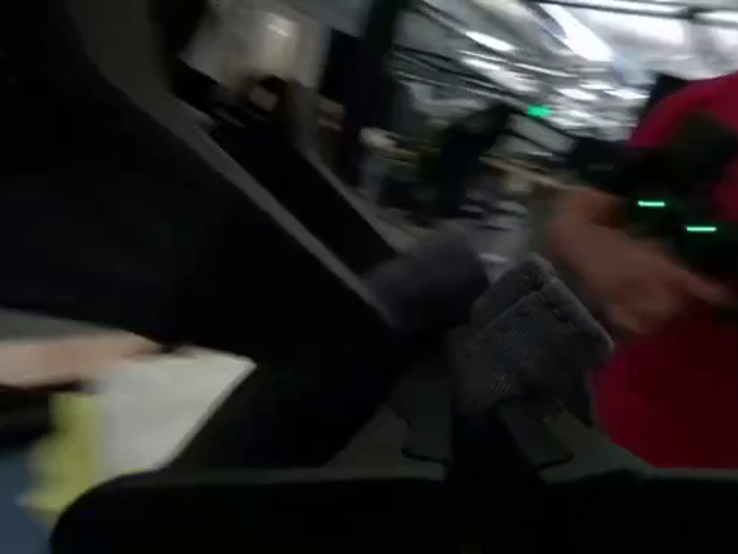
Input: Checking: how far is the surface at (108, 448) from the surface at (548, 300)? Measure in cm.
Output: 44.5cm
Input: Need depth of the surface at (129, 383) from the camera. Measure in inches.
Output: 18.9in
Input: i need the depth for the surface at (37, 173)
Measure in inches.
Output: 3.2in
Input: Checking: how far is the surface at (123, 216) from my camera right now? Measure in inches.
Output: 3.3in
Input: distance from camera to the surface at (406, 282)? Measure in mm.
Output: 97mm
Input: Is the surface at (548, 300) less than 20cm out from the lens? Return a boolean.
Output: true
